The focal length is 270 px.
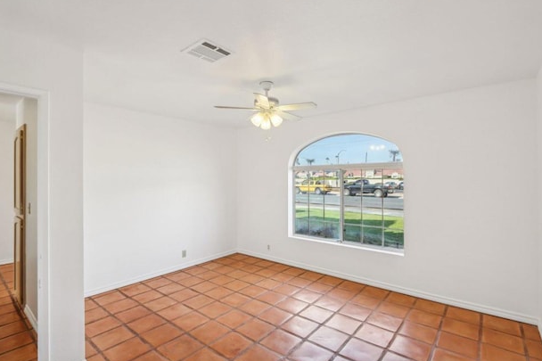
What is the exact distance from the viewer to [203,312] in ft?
10.7

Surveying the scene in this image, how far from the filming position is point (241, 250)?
5.76 metres

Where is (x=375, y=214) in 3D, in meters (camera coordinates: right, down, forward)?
(1.60, 0.52, 4.17)

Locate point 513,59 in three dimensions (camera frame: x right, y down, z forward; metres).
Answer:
(2.17, -1.08, 2.40)

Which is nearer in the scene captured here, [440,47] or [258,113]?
[440,47]

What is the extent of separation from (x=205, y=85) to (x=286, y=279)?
3.06m

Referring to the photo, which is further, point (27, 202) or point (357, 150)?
point (357, 150)

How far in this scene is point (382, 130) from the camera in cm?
392

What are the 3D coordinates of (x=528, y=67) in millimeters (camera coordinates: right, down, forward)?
(2458, -1082, 2568)

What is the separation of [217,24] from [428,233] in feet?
11.2

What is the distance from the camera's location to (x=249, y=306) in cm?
342

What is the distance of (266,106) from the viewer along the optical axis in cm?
288

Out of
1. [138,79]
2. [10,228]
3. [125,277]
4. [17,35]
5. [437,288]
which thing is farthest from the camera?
[10,228]

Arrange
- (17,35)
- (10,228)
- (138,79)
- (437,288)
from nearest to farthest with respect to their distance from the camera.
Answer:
(17,35)
(138,79)
(437,288)
(10,228)

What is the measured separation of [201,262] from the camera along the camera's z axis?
5122 millimetres

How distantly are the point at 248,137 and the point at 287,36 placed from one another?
360cm

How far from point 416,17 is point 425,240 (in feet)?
9.11

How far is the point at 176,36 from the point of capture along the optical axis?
2.05 metres

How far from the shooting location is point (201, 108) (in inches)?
162

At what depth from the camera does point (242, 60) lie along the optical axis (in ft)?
8.01

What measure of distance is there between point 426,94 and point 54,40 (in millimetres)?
3847

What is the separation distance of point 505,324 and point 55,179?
453 cm
